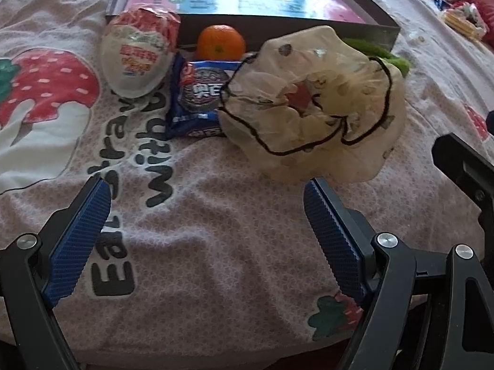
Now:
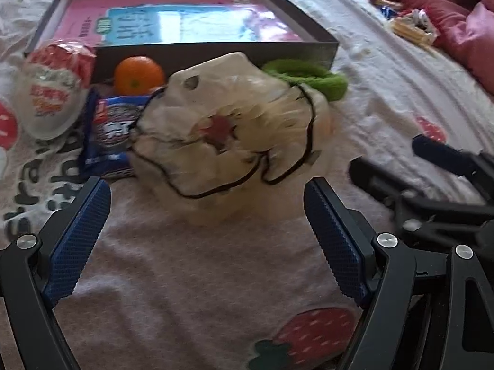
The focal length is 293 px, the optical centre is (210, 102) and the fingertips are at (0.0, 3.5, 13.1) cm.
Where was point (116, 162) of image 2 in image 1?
[205, 121]
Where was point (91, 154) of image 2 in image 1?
[177, 113]
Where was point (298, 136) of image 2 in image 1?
[375, 103]
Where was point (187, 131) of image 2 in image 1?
[275, 95]
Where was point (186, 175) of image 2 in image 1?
[271, 135]
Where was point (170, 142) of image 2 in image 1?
[260, 103]
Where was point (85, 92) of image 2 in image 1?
[171, 55]
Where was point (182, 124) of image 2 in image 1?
[269, 88]
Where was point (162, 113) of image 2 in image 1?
[252, 77]
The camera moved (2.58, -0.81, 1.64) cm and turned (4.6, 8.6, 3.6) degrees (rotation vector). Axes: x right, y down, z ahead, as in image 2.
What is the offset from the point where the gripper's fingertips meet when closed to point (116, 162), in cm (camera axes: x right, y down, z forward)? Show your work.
In image 1: (205, 121)
Lens distortion: too large to triangulate
Depth by eye: about 16.6 cm
Right of the camera: about -5.6 cm
Down from the camera: about 3.6 cm
Offset = (right, down, depth) - fingertips = (-5.6, 3.6, 16.6) - (0.0, 3.5, 13.1) = (-5.6, 0.1, 3.5) cm
Between the fingers? no
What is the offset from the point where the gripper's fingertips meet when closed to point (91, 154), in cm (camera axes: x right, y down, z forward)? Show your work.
In image 1: (177, 113)
Lens distortion: too large to triangulate
Depth by eye: about 16.9 cm
Right of the camera: about -7.4 cm
Down from the camera: about 3.2 cm
Offset = (right, down, depth) - fingertips = (-7.4, 3.2, 16.9) - (0.0, 3.5, 13.1) = (-7.4, -0.3, 3.8) cm
Between the fingers? no
